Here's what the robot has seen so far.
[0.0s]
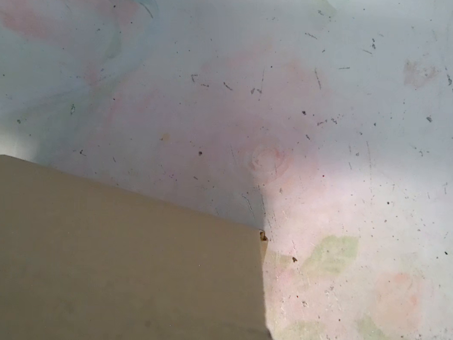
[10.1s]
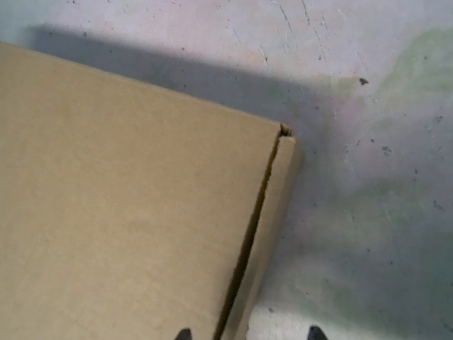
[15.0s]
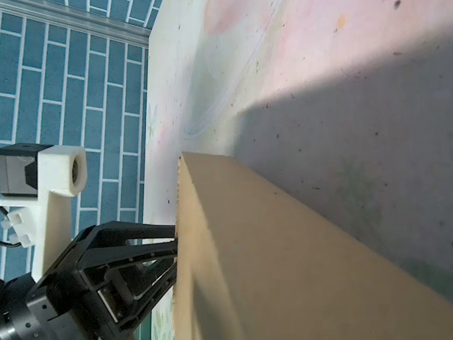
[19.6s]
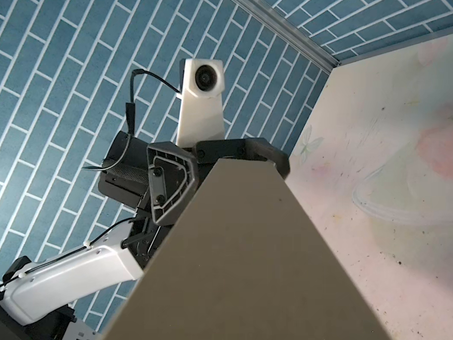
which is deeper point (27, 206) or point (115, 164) point (27, 206)
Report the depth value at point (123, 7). 27.9 inches
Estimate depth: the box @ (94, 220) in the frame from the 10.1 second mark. 5.4 inches
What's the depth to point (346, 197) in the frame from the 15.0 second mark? 5.4 inches
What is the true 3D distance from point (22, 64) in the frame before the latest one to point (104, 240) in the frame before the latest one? 23.1 inches
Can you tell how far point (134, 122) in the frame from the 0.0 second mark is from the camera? 10.3 inches
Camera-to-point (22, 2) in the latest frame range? 26.3 inches
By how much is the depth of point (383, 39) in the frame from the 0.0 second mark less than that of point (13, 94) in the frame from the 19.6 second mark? 17.1 inches
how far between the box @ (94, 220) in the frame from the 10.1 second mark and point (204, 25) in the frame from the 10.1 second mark 4.7 inches
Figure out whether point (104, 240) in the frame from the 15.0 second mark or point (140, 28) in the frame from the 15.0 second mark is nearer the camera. point (104, 240) in the frame from the 15.0 second mark
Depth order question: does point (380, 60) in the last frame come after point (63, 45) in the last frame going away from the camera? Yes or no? no
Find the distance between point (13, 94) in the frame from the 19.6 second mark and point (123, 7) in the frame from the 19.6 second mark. 12.1 inches
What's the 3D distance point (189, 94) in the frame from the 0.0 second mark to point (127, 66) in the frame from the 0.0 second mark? 2.4 inches
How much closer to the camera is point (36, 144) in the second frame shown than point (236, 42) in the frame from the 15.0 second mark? 4.4 inches
